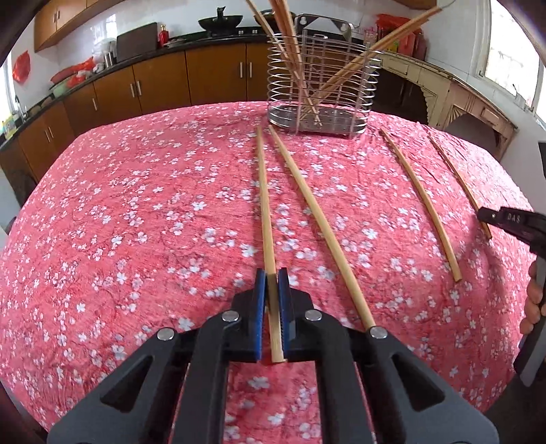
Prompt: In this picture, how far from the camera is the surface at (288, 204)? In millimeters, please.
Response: Around 169 mm.

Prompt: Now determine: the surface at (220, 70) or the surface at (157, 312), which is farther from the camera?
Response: The surface at (220, 70).

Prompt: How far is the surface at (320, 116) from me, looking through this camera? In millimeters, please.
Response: Around 243 mm.

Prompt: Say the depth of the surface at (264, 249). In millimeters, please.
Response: Around 138 mm.

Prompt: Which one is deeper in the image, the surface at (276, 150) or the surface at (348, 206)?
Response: The surface at (276, 150).

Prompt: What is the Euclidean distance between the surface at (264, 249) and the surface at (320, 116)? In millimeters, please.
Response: Around 198 mm.

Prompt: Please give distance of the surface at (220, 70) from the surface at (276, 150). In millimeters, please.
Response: Around 1184 mm.

